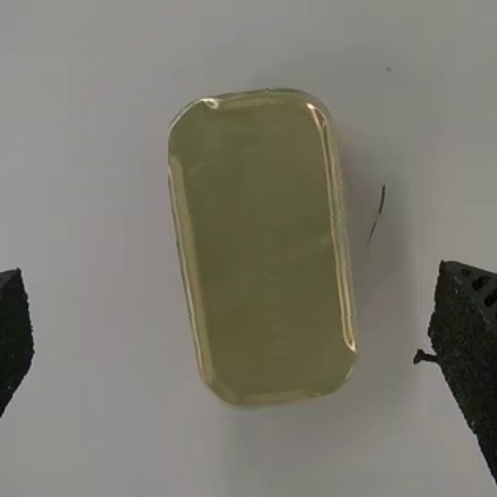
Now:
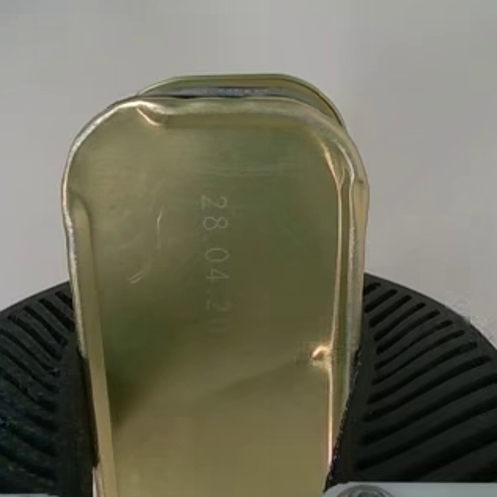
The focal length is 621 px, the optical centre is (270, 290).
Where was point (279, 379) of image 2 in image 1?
moved
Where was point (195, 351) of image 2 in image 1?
moved
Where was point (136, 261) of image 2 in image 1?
moved
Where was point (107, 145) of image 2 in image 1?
moved
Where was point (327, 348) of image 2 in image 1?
moved
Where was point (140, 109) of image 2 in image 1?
moved
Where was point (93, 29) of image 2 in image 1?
out of view
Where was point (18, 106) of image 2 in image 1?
out of view
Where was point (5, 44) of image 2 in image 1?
out of view
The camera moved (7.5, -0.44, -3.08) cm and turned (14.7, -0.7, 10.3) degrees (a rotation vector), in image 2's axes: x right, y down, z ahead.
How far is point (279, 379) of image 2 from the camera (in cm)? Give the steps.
Same point in image 1: it moved, so can't triangulate
Depth by eye ≈ 10.0 cm
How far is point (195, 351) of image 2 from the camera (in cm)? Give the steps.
Same point in image 1: it moved, so can't triangulate
Depth by eye ≈ 9.8 cm
